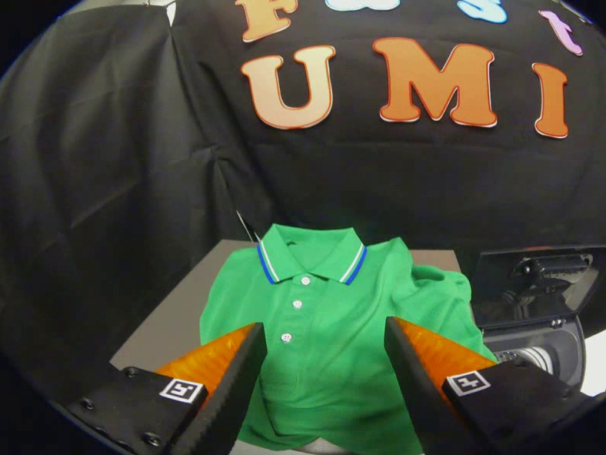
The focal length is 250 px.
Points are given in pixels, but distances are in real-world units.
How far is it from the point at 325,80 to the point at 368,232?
2.123 feet

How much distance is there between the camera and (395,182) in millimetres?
784

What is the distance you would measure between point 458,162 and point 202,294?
795 mm

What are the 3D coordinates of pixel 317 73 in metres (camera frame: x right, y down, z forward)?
(0.035, -0.568, 0.668)

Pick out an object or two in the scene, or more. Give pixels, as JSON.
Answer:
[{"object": "washing machine", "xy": [543, 354]}, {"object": "green polo shirt", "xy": [327, 339]}]

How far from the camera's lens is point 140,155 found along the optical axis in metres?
0.705

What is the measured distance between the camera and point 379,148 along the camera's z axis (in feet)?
2.440

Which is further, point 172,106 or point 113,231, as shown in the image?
point 172,106

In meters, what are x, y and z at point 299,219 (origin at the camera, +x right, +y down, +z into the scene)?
(-0.015, -0.040, 1.034)

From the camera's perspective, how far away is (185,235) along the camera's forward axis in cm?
93.6

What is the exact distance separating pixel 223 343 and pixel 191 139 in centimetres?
96.6

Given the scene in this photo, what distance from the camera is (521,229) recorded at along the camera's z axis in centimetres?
67.1

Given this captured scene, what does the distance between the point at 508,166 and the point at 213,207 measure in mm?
1143

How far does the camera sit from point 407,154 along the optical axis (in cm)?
71.7

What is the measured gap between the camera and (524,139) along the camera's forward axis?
51.9 cm

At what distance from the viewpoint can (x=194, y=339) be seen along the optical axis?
0.818 ft

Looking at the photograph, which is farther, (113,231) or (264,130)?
(264,130)

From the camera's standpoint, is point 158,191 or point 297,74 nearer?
point 297,74
